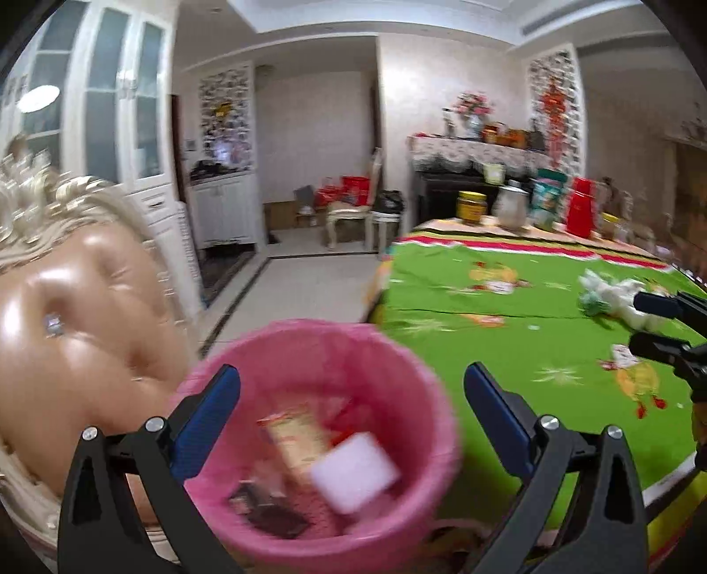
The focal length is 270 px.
what depth is the point at (x=382, y=388) at
Tell me briefly. -> Estimated at 0.27 m.
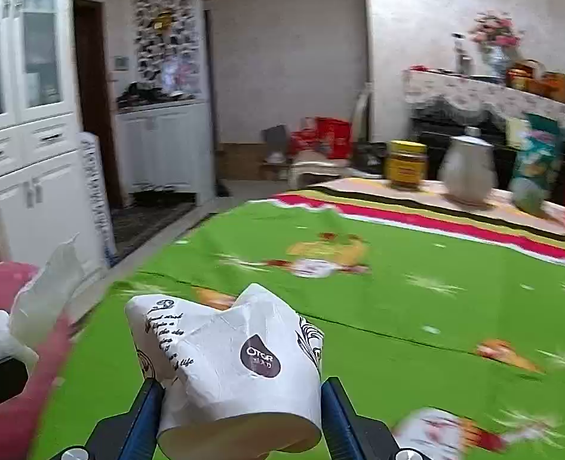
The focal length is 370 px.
what depth is the point at (x=303, y=165) at
Tell me briefly. -> Estimated at 2.92 m.
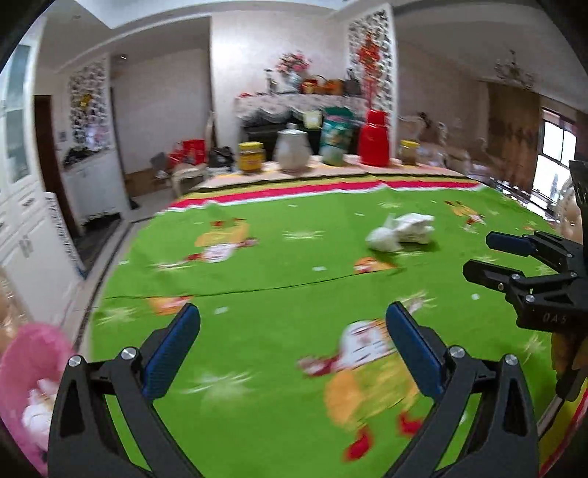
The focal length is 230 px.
what depth is the point at (x=265, y=388) at
Tell me briefly. -> Estimated at 0.17 m.
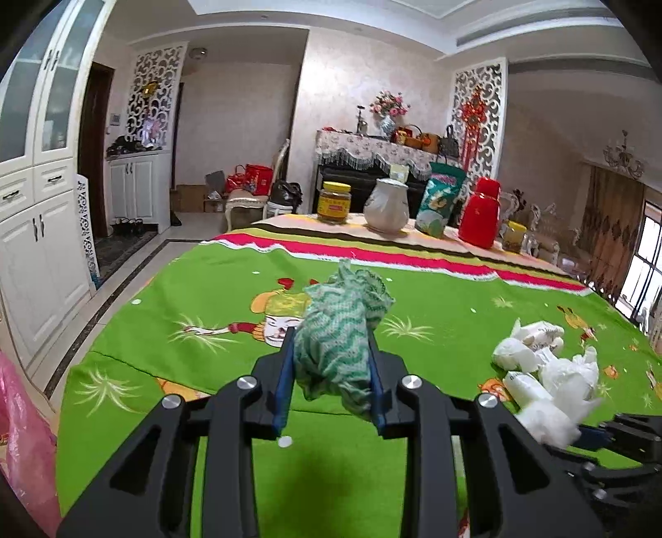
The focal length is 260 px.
what depth is the point at (x=156, y=133) at
Tell me briefly. -> Estimated at 2.20 m.
